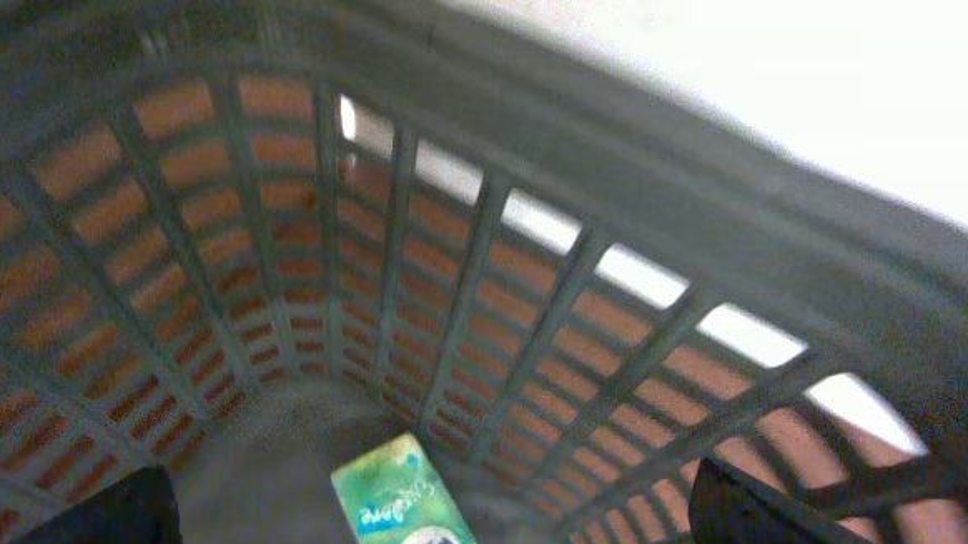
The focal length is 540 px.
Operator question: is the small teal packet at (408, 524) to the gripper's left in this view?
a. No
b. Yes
b
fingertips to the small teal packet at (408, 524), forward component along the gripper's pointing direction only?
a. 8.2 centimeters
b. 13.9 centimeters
b
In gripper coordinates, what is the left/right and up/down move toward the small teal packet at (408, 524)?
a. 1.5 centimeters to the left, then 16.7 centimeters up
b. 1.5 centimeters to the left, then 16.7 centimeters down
b
